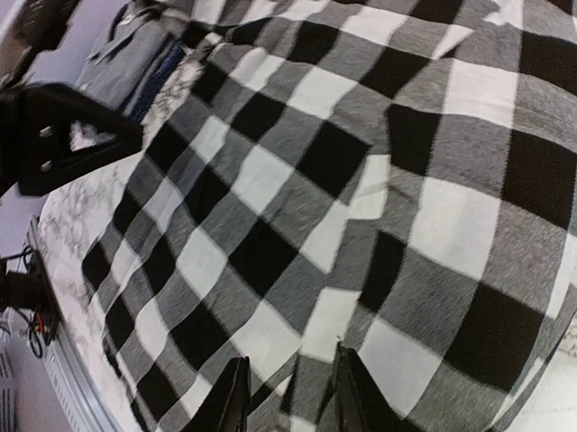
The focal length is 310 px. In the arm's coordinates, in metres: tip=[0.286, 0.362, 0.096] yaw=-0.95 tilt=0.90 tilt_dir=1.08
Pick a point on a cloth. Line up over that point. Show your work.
Cloth: at (357, 182)
Where the gripper would land: (347, 348)
Gap right in the picture ≈ 0.009 m
Gap up in the picture ≈ 0.095 m
Picture right, in the arm's axes = (cos(yaw), sin(yaw)) = (cos(-0.95), sin(-0.95)) = (0.582, -0.813)
Picture up, in the arm's axes = (-sin(yaw), cos(yaw)) = (0.813, 0.582)
Move = gap right × picture right + gap up × picture up = 0.009 × (0.582, -0.813) + 0.095 × (0.813, 0.582) = (0.082, 0.048) m
Target = tip + move = (0.286, 0.362) + (0.082, 0.048) = (0.368, 0.410) m
Length of the move = √(0.082² + 0.048²) = 0.095 m
Lined up to begin with (within 0.02 m)? 0.095 ≥ 0.02, so no
